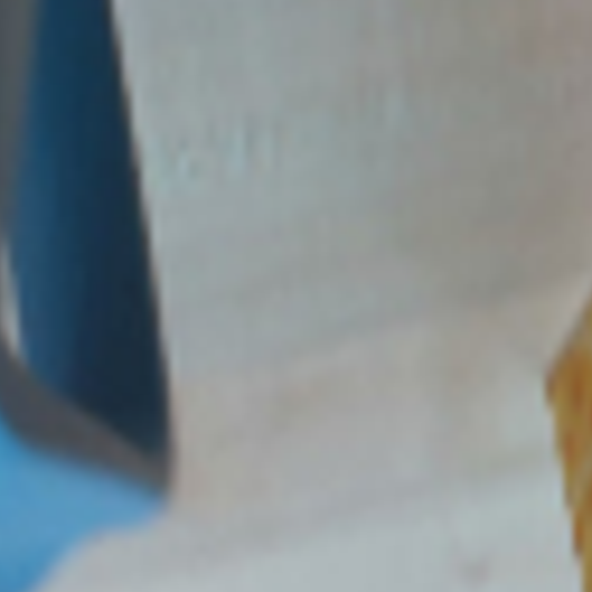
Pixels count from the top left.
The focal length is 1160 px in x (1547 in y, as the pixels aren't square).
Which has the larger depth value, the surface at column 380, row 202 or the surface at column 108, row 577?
the surface at column 108, row 577
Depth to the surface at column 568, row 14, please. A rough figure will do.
18 centimetres
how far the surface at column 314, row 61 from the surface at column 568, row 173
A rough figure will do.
5 centimetres
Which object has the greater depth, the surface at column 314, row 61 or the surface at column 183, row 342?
the surface at column 183, row 342
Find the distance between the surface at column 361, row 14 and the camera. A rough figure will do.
18 centimetres
